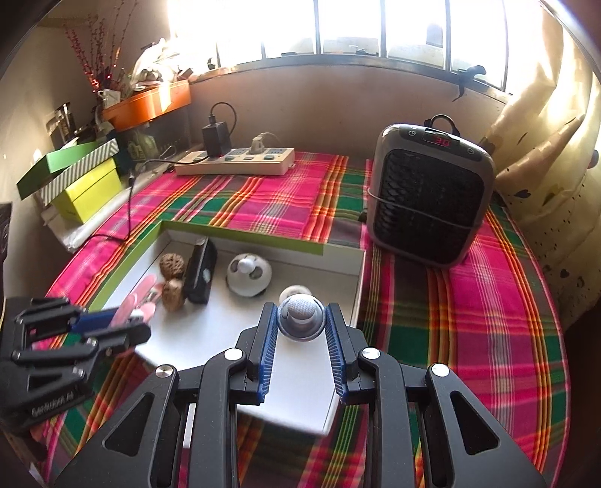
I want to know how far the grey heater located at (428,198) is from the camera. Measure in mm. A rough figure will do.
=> 173 mm.
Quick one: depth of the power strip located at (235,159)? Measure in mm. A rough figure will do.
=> The depth is 390 mm.
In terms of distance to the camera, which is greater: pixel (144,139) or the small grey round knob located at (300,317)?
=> Pixel (144,139), it's more distant.
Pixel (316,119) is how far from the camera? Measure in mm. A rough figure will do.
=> That's 461 mm.
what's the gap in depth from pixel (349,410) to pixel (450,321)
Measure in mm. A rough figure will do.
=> Roughly 40 mm.
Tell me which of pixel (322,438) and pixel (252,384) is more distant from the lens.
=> Pixel (322,438) is more distant.
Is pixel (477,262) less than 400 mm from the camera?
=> Yes.
